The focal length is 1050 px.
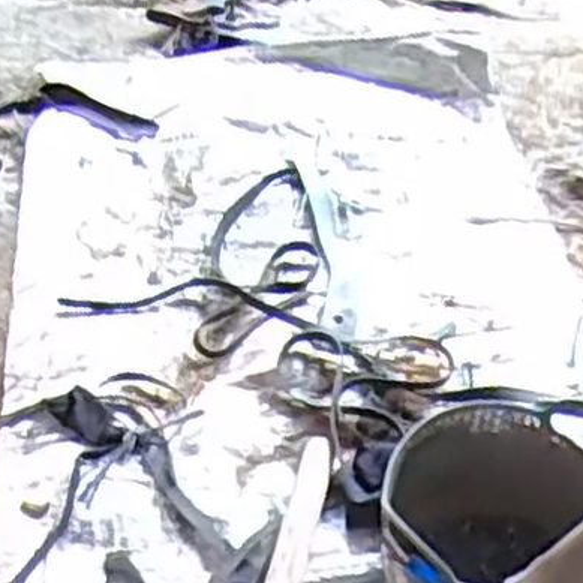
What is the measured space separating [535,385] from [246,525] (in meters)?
0.270

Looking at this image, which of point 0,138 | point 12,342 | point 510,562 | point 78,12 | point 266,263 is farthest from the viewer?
point 78,12

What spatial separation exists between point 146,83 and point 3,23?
0.231 metres

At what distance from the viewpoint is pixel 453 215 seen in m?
1.078

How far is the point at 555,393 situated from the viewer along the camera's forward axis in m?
0.864

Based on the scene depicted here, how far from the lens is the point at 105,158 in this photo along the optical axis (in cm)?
110.4

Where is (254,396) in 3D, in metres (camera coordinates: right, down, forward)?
(-0.032, 0.089, 0.882)

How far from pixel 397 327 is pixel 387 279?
67 mm

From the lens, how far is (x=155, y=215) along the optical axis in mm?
1057

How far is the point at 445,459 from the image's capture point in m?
0.785

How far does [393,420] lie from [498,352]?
0.117 m

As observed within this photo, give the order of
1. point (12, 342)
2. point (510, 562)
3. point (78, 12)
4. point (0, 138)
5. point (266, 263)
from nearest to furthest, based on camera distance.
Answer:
1. point (510, 562)
2. point (12, 342)
3. point (266, 263)
4. point (0, 138)
5. point (78, 12)

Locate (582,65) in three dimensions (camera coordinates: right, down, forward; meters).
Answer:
(0.379, -0.294, 1.382)

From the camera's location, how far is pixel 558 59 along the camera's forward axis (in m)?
1.393

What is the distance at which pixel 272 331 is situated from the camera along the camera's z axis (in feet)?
3.027

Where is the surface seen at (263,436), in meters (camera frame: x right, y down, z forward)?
(-0.023, 0.119, 0.852)

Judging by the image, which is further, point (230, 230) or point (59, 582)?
point (230, 230)

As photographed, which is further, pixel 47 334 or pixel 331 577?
pixel 47 334

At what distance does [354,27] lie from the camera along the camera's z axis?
129.5 centimetres

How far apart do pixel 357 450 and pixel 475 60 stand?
613 millimetres

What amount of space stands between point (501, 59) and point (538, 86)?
0.210ft

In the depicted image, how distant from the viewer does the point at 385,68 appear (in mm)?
1236

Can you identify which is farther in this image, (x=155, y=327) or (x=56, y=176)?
(x=56, y=176)
